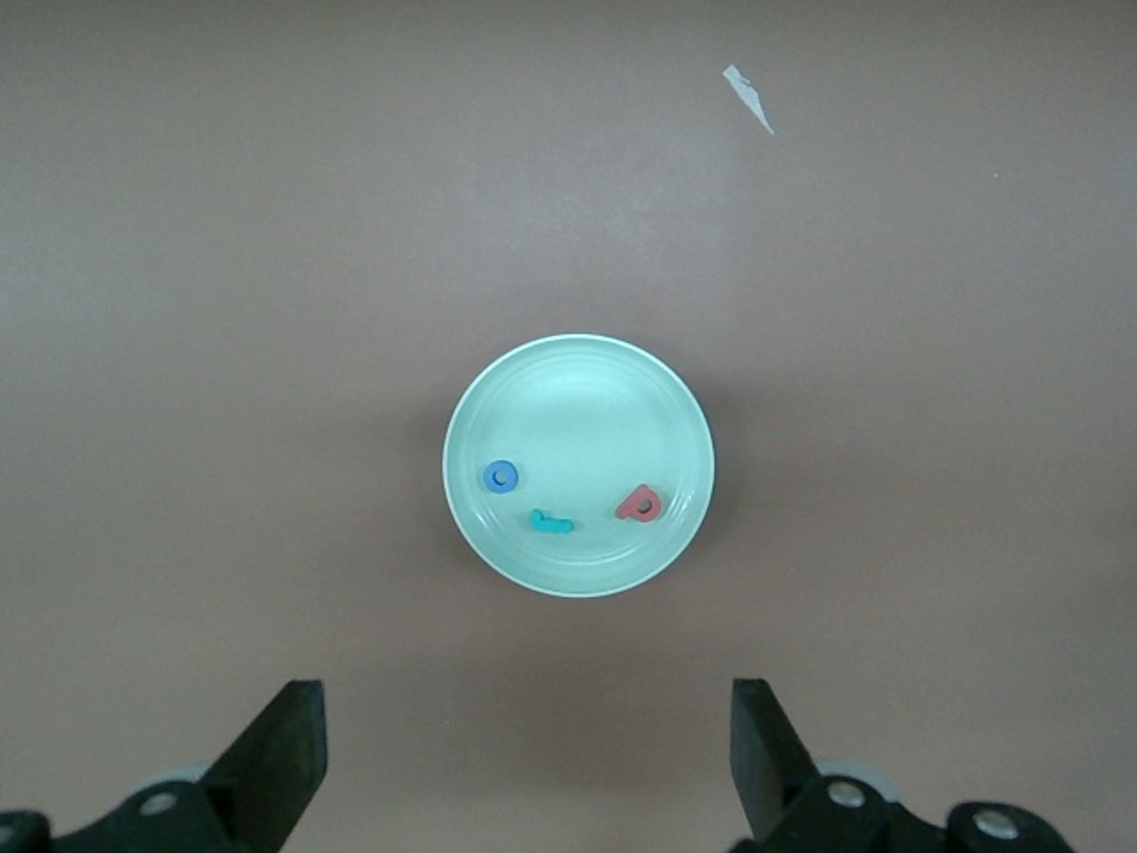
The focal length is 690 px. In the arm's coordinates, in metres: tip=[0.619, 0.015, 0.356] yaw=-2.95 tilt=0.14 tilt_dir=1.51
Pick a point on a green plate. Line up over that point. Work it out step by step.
Green plate: at (578, 382)
Going straight down, the gripper lands at: (576, 409)
Offset right in the picture ≈ 0.002 m
Offset up in the picture ≈ 0.020 m
Picture right, in the arm's axes = (cos(yaw), sin(yaw)) = (cos(-2.95), sin(-2.95)) = (-0.982, -0.190)
Picture up, in the arm's axes = (-sin(yaw), cos(yaw)) = (0.190, -0.982)
Move = offset right × picture right + offset up × picture up = 0.002 × (-0.982, -0.190) + 0.020 × (0.190, -0.982) = (0.002, -0.020) m
Target = tip + move = (0.619, 0.015) + (0.002, -0.020) = (0.621, -0.005) m
Distance to move = √(0.002² + (-0.020)²) = 0.02010 m
Lined up already (within 0.02 m)? 0.02010 ≥ 0.02, so no
